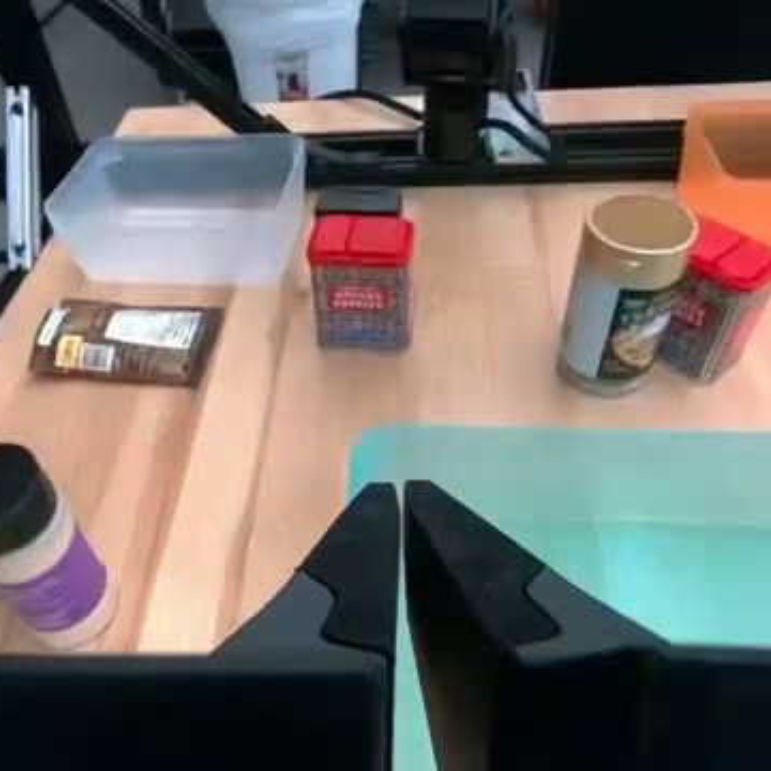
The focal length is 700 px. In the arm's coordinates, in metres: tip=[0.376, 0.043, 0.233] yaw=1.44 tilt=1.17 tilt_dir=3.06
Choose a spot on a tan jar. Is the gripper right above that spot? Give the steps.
Tan jar: at (628, 290)
Where the gripper would land: below the image
Gap right in the image ≈ 0.132 m
Gap up in the image ≈ 0.241 m
Image right, in the arm's axes = (cos(yaw), sin(yaw)) = (cos(1.44), sin(1.44)) = (0.130, 0.991)
Image up, in the arm's axes = (-sin(yaw), cos(yaw)) = (-0.991, 0.130)
Move = gap right × image right + gap up × image up = 0.132 × (0.130, 0.991) + 0.241 × (-0.991, 0.130) = (-0.222, 0.162) m
New position = tip + move = (0.376, 0.043) + (-0.222, 0.162) = (0.154, 0.205) m
Distance to move = √((-0.222)² + 0.162²) = 0.275 m
Lined up (within 0.02 m)? 0.275 ≥ 0.02, so no
